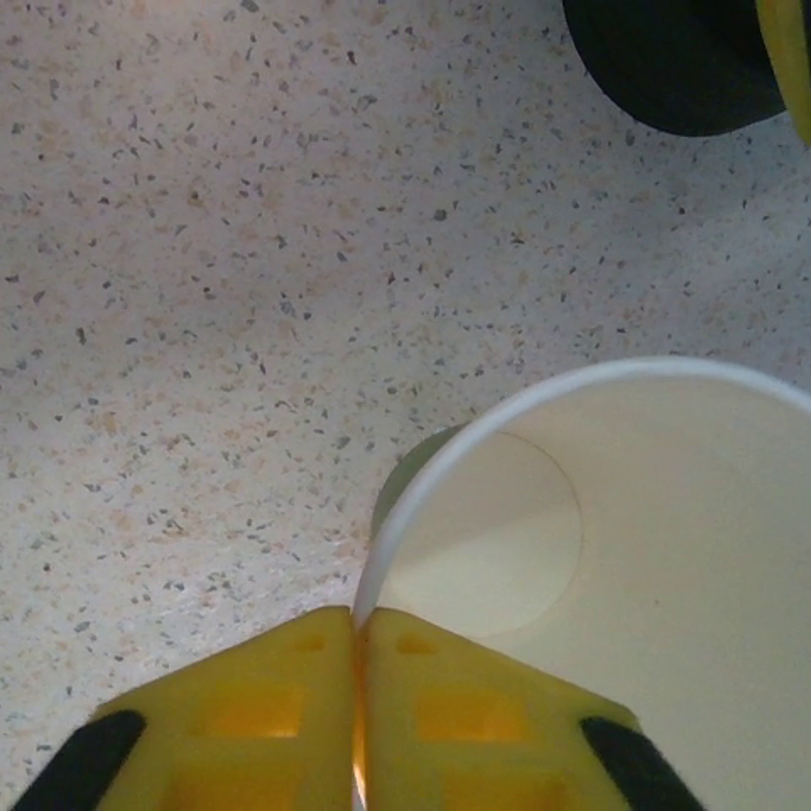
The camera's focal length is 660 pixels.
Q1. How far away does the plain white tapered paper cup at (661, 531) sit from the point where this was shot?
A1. About 0.140 m.

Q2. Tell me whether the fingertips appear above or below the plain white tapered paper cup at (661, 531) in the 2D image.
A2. Below.

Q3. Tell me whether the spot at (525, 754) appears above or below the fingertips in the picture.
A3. Below.

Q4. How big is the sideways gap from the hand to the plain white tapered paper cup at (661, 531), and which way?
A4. 0.064 m right.

